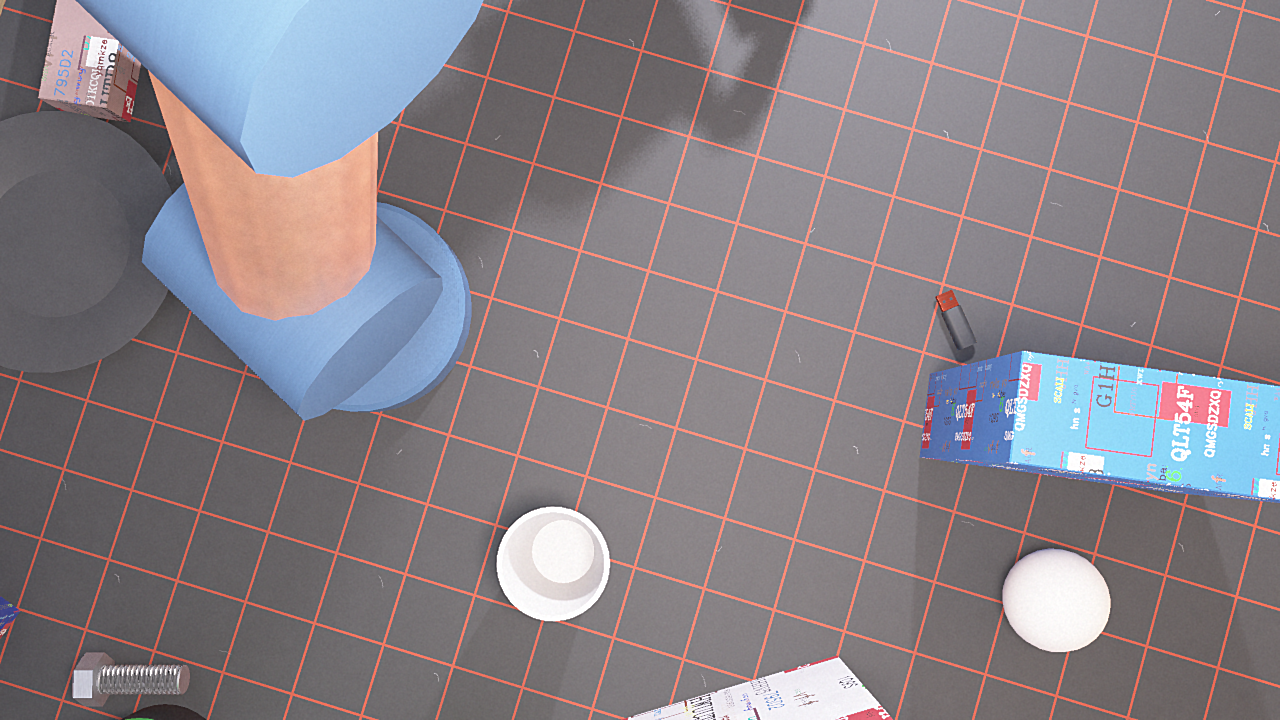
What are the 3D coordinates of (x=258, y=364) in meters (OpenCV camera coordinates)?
(-0.202, 0.002, 0.601)

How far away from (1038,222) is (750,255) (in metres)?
0.20

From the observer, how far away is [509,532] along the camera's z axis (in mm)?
705

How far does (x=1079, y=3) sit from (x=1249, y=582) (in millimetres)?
422

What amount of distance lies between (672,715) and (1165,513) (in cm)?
36.7

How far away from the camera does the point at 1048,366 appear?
59.3cm

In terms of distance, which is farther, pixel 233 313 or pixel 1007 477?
pixel 1007 477

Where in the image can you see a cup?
(553, 563)

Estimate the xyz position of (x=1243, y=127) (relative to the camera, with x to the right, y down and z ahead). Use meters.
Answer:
(0.427, -0.164, 0.803)

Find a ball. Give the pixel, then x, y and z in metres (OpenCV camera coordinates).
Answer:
[1056, 600], at (0.263, 0.152, 0.717)

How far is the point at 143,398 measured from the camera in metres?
0.80

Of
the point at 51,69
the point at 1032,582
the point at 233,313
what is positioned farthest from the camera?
the point at 51,69

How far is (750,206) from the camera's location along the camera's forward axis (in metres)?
0.80

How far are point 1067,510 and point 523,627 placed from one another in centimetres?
38.4

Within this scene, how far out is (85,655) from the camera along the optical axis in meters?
0.77

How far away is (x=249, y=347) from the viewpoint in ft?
1.96

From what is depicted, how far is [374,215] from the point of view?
56.0 cm

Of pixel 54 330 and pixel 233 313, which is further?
pixel 54 330

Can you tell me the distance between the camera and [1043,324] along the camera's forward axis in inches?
31.29
